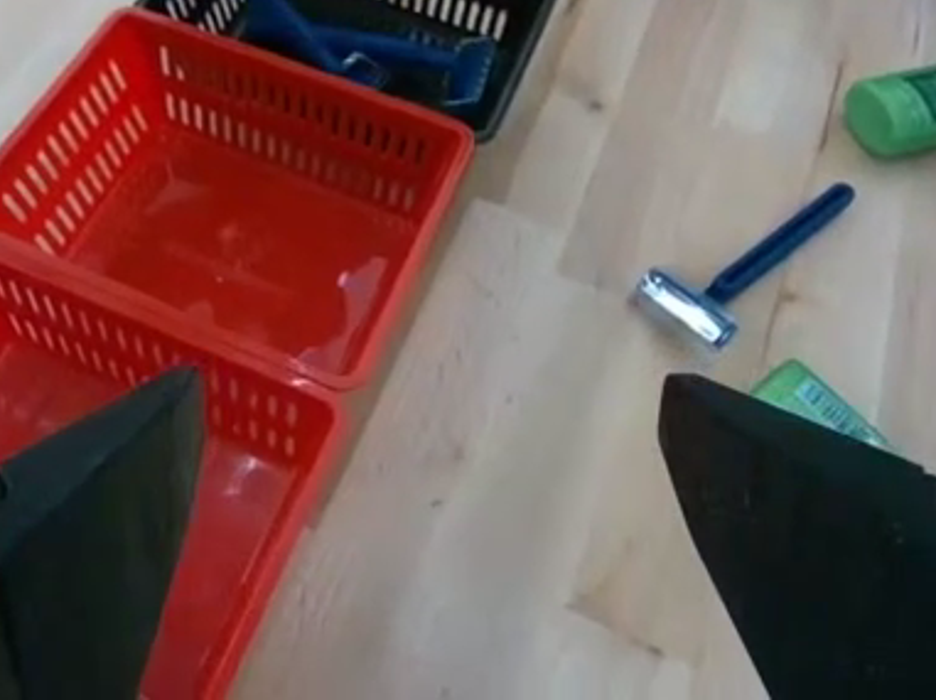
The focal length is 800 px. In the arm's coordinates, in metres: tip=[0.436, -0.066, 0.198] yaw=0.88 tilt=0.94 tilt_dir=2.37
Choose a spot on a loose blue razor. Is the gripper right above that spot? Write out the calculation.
Loose blue razor: pixel (745, 268)
Going straight down, the gripper lands at: (335, 628)
Offset right in the image ≈ 0.163 m
Offset up in the image ≈ 0.134 m
Image right, in the arm's axes = (cos(yaw), sin(yaw)) = (cos(0.88), sin(0.88)) = (0.637, 0.771)
Image up, in the arm's axes = (-sin(yaw), cos(yaw)) = (-0.771, 0.637)
Move = offset right × image right + offset up × image up = 0.163 × (0.637, 0.771) + 0.134 × (-0.771, 0.637) = (0.001, 0.211) m
New position = tip + move = (0.436, -0.066) + (0.001, 0.211) = (0.437, 0.145) m
Distance to move = √(0.001² + 0.211²) = 0.211 m
Lined up (within 0.02 m)? 0.211 ≥ 0.02, so no
